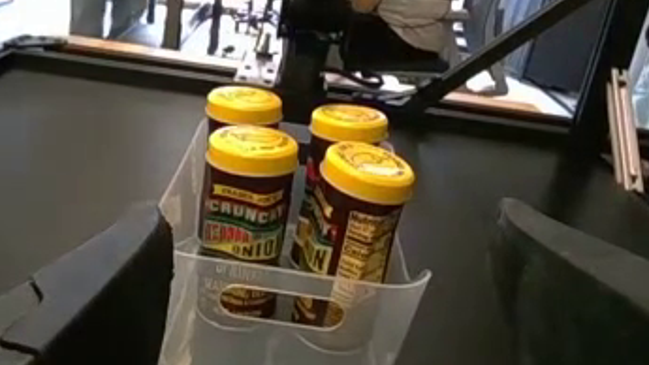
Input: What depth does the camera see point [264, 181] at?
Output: Estimated at 32.4 cm.
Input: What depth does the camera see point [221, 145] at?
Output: Estimated at 31.8 cm.
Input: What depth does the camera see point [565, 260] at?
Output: Estimated at 8.6 cm.
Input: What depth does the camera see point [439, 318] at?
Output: Estimated at 40.9 cm.
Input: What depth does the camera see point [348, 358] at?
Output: Estimated at 31.7 cm.
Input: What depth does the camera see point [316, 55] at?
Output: Estimated at 65.7 cm.
